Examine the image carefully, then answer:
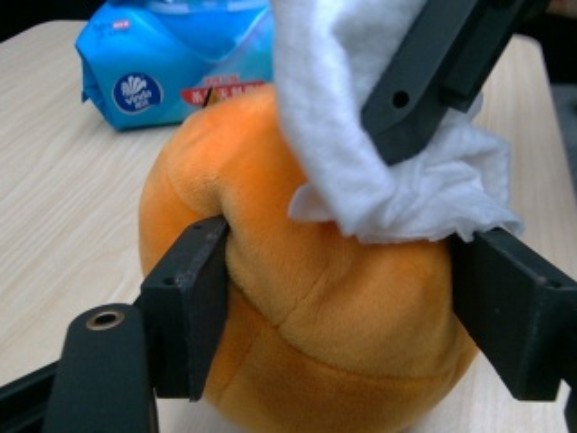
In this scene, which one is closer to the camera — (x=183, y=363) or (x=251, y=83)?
(x=183, y=363)

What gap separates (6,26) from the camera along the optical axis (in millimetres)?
1216

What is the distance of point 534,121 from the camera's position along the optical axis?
0.269m

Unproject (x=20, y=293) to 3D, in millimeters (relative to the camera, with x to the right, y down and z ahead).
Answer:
(-141, 41, 212)

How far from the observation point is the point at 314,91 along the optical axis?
62 millimetres

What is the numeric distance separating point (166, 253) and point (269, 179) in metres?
0.025

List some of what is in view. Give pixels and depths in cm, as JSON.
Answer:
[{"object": "plush", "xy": [321, 316], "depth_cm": 7.7}, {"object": "wipe", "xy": [348, 136], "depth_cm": 6.3}]

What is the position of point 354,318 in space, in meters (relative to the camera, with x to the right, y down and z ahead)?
(0.013, 0.020, 0.076)

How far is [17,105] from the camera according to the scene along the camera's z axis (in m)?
0.365

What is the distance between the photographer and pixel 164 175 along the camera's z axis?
0.098 meters

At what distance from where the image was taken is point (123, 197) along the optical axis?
0.258 meters

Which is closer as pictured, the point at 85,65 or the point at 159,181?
the point at 159,181

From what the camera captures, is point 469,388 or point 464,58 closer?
point 464,58

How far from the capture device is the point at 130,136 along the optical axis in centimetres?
30.7

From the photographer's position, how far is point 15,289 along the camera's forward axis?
0.703 ft

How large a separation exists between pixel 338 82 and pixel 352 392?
60 millimetres

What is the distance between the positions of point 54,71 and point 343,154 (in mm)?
450

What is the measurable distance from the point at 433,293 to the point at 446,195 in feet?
0.067
